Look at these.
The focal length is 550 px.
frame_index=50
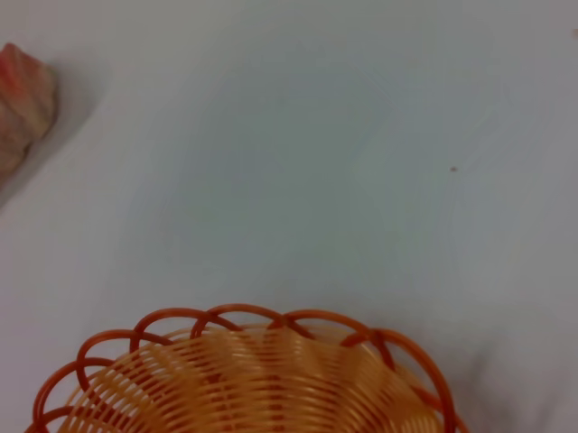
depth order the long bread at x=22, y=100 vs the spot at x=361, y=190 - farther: The long bread at x=22, y=100
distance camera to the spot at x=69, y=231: 11.8 inches
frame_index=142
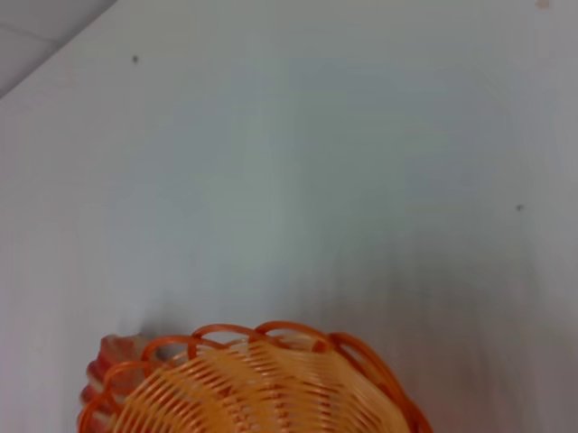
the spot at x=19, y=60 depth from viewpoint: 19.9 inches
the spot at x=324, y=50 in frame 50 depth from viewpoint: 11.1 inches
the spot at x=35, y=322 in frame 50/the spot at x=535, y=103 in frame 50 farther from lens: The spot at x=35, y=322 in frame 50
